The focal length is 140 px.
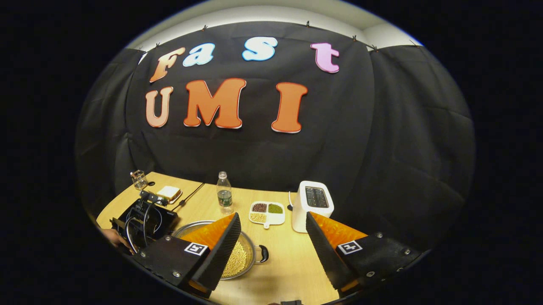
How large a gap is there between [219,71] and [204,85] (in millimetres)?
115

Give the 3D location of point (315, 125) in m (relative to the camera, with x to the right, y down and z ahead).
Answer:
(0.249, -0.242, 0.682)

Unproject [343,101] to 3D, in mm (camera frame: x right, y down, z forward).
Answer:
(408, -402, 609)

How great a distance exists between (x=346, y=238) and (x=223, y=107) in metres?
0.730

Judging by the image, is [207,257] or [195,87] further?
[195,87]

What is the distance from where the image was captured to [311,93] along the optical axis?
602 millimetres

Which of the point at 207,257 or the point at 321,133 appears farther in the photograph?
the point at 321,133

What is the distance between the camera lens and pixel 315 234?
0.108m

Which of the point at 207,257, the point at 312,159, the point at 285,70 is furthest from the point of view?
the point at 312,159

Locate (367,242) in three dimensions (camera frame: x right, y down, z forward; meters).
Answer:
(0.066, 0.059, 0.061)

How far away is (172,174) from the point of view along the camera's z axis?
0.802 m

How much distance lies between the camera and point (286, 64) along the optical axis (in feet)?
1.724

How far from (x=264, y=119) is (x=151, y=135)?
29.79 inches

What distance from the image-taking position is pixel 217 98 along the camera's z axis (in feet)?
1.955

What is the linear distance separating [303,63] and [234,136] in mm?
584

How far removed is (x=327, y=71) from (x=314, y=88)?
0.158 meters

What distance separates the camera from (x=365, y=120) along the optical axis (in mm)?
653

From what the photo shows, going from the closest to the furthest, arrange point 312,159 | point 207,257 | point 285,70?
point 207,257, point 285,70, point 312,159

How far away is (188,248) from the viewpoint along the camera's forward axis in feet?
0.209

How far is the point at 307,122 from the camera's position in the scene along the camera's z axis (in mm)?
676

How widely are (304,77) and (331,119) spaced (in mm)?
292

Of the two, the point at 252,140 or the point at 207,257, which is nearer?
the point at 207,257

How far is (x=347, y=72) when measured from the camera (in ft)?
1.736
